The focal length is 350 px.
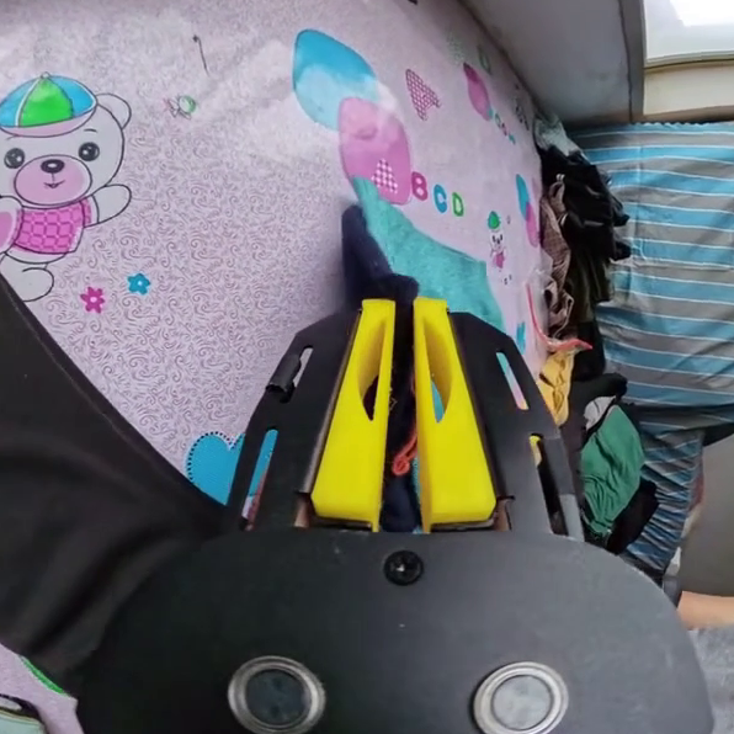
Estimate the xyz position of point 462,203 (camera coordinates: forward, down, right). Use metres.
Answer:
(0.576, -0.299, 0.177)

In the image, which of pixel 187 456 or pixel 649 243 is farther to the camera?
pixel 649 243

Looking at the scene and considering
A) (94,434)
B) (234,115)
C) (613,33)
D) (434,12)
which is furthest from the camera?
(613,33)

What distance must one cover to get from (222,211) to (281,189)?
69mm

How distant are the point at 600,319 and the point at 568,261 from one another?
533 mm

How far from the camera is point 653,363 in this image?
1.210 meters

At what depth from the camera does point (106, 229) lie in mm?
192

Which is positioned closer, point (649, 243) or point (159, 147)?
point (159, 147)

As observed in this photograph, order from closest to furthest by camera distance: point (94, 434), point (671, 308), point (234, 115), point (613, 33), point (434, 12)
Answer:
point (94, 434)
point (234, 115)
point (434, 12)
point (613, 33)
point (671, 308)

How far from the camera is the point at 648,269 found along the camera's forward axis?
113.6cm

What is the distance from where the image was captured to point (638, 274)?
1.169 metres

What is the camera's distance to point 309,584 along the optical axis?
0.170 feet

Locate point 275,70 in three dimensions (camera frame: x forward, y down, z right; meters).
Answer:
(0.262, -0.295, -0.101)

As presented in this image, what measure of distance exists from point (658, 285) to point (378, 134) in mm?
1430

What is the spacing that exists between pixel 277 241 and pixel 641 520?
6.510 feet

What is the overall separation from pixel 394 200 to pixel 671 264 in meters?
1.423

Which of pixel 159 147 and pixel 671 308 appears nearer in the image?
pixel 159 147

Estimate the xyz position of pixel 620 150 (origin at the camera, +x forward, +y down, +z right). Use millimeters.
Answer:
(1096, -934, 1158)

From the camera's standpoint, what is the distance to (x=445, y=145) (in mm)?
520

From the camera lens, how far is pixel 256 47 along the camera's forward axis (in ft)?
0.788

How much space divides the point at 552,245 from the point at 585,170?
30.3 centimetres

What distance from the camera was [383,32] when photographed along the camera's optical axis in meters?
0.370

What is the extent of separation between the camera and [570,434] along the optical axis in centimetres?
92.2
